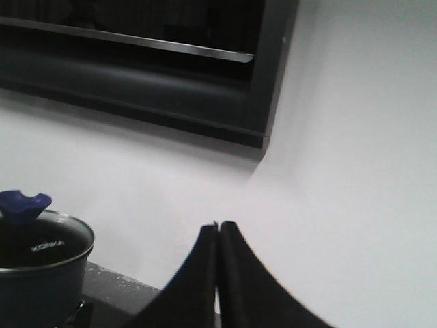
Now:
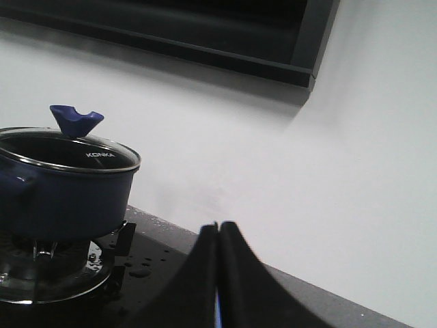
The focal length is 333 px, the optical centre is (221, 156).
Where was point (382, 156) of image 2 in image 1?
[337, 209]
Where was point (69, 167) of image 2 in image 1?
[15, 268]
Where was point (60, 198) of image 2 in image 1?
[6, 302]
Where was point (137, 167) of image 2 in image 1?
[90, 249]
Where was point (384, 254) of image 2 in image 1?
[347, 304]
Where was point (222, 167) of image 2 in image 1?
[186, 222]
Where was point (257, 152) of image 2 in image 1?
[218, 206]
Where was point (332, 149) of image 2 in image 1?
[290, 203]
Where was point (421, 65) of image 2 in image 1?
[367, 121]
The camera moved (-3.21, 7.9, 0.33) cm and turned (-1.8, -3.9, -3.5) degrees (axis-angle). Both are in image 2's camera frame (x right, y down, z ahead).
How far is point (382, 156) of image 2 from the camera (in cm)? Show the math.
Match in image 1: (337, 209)
Lens distortion: small
With the camera's turn undone = (337, 209) rotated by (1.8, 3.9, 3.5) degrees = (359, 207)
Disparity in y = 207 - 156 = 51 px
Pixels from centre = 207 - 156 = 51 px
Depth = (focal length * move down - pixels from centre * move ahead) / disparity = (333 * 7.9 - 51 * 0.33) / 51 = (2630.7 - 16.83) / 51 = 2613.87 / 51 = 51.3 cm
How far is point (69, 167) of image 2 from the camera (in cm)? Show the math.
Match in image 1: (15, 268)
Lens distortion: small
With the camera's turn undone = (15, 268) rotated by (1.8, 3.9, 3.5) degrees = (41, 241)
Disparity in y = 241 - 167 = 74 px
Pixels from centre = 241 - 156 = 85 px
Depth = (focal length * move down - pixels from centre * move ahead) / disparity = (333 * 7.9 - 85 * 0.33) / 74 = (2630.7 - 28.05) / 74 = 2602.65 / 74 = 35.2 cm
